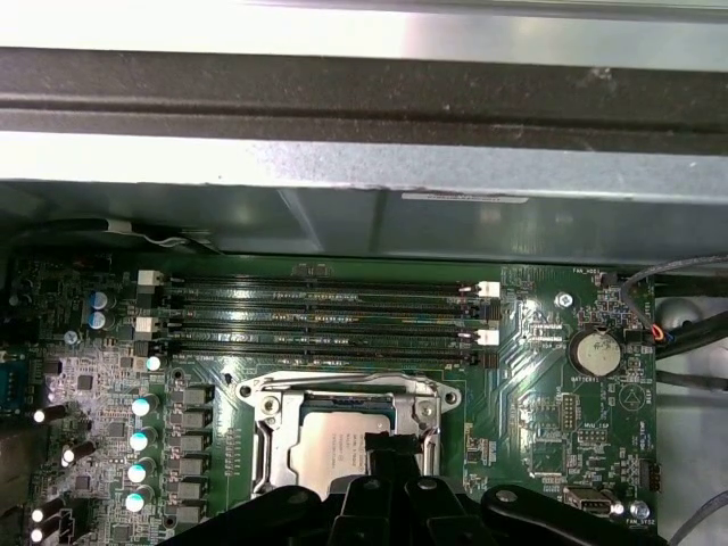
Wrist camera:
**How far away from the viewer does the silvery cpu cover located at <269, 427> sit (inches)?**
About 8.0 in from the camera.

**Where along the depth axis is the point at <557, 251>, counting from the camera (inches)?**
7.1 in, roughly.

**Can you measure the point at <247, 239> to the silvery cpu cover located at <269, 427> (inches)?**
About 3.3 in.

